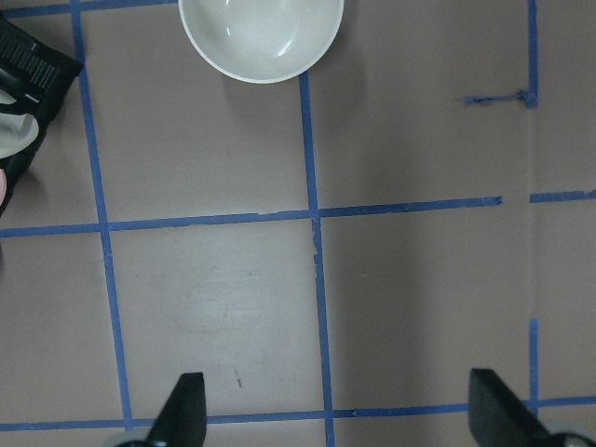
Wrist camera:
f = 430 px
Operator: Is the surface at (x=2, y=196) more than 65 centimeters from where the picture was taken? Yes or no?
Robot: no
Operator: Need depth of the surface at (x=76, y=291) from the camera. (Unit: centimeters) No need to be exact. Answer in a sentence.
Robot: The surface at (x=76, y=291) sits 50 centimeters from the camera.
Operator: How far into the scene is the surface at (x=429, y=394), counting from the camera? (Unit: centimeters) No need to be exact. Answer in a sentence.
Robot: The range from the camera to the surface at (x=429, y=394) is 51 centimeters.
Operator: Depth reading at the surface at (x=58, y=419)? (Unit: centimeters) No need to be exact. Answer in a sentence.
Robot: The camera sees the surface at (x=58, y=419) at a depth of 52 centimeters.
